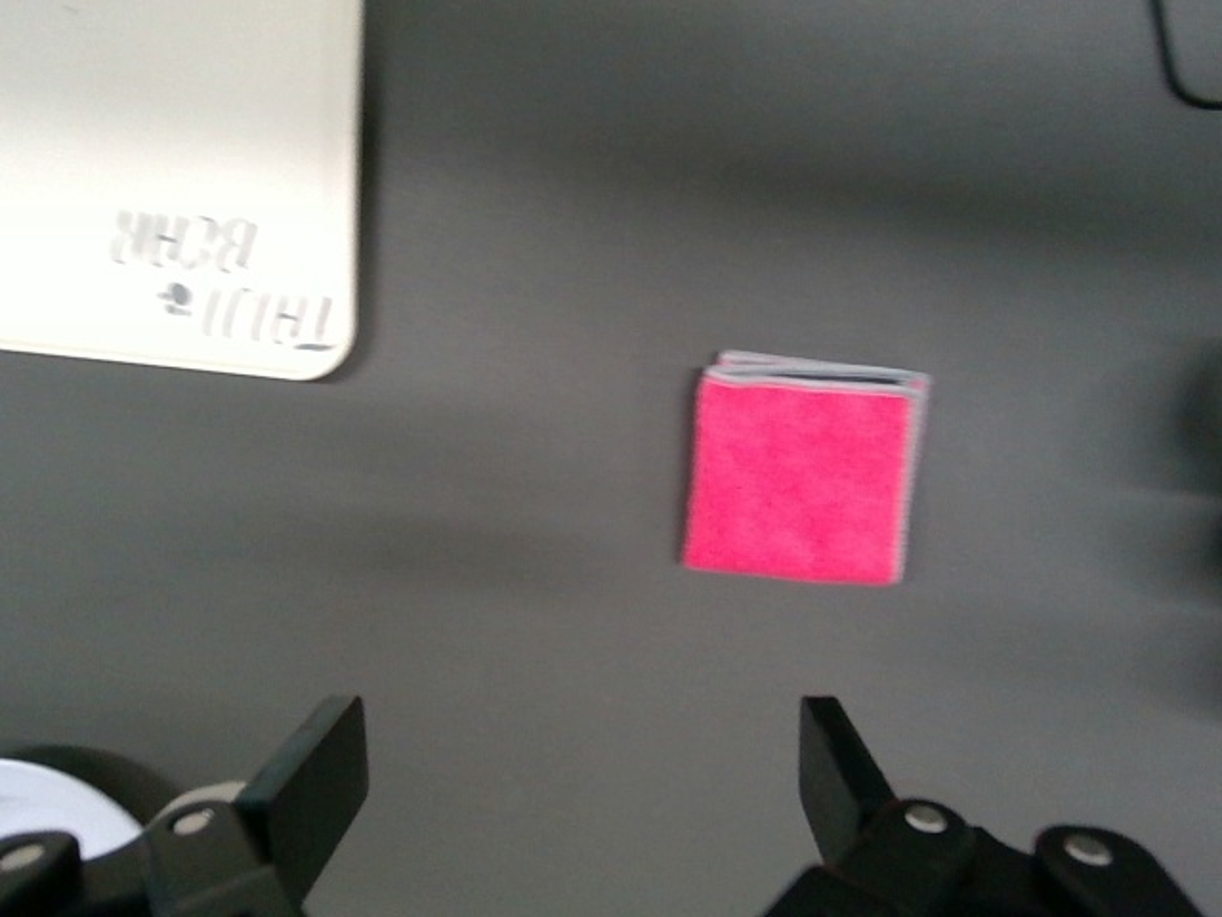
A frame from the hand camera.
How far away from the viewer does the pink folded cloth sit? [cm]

approx. 40.5 cm

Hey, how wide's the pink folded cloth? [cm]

approx. 11.9 cm

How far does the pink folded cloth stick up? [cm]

approx. 1.6 cm

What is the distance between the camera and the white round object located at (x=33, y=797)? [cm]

approx. 46.3 cm

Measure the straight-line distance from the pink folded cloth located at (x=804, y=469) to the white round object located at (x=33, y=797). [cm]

approx. 51.8 cm

